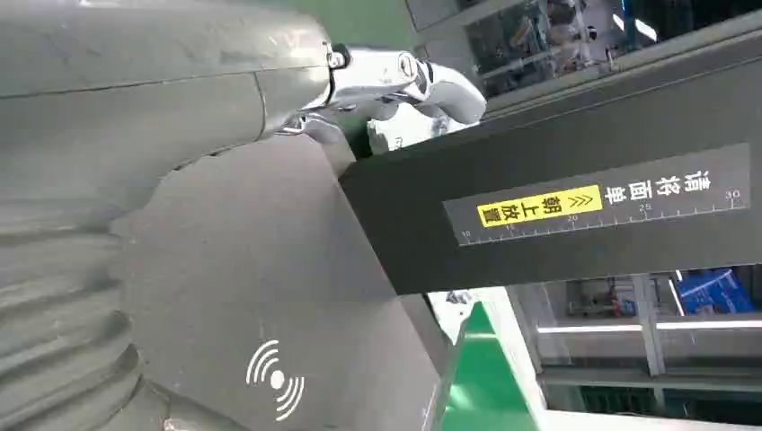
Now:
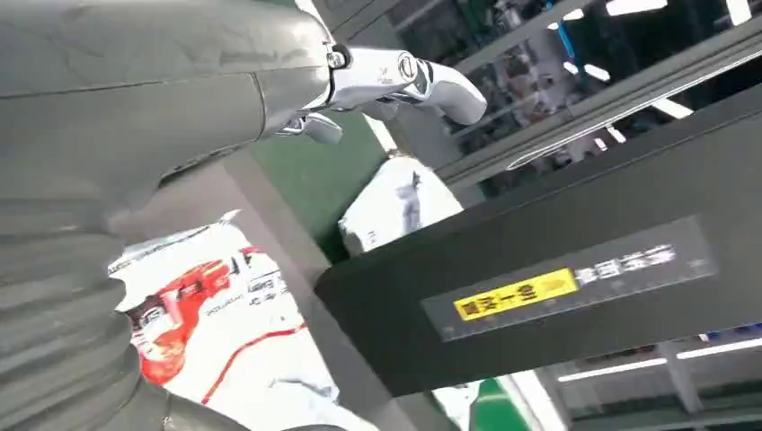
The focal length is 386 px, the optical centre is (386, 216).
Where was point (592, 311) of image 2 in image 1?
[613, 231]
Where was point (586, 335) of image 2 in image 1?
[600, 255]
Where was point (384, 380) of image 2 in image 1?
[392, 278]
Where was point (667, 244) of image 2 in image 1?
[706, 171]
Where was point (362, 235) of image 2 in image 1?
[389, 139]
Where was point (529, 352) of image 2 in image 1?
[544, 265]
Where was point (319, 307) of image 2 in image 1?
[342, 199]
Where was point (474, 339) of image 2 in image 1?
[490, 247]
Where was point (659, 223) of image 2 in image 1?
[706, 147]
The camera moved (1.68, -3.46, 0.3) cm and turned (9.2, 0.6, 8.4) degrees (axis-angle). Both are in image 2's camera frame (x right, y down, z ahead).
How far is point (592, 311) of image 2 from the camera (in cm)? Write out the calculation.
Match in image 1: (613, 231)
Lens distortion: small
Corrected for the turn = (613, 231) rotated by (-9.2, -0.6, -8.4) degrees = (615, 260)
Disparity in y = 260 - 311 = -51 px
Pixels from centre = 260 - 216 = 44 px
Depth = (focal length * move down - pixels from centre * move ahead) / disparity = (386 * (-3.46) - 44 * 0.3) / (-51) = (-1335.56 - 13.2) / (-51) = -1348.76 / (-51) = 26.4 cm
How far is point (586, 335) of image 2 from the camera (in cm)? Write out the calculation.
Match in image 1: (600, 255)
Lens distortion: small
Corrected for the turn = (600, 255) rotated by (-9.2, -0.6, -8.4) degrees = (608, 286)
Disparity in y = 286 - 335 = -49 px
Pixels from centre = 286 - 216 = 70 px
Depth = (focal length * move down - pixels from centre * move ahead) / disparity = (386 * (-3.46) - 70 * 0.3) / (-49) = (-1335.56 - 21) / (-49) = -1356.56 / (-49) = 27.7 cm
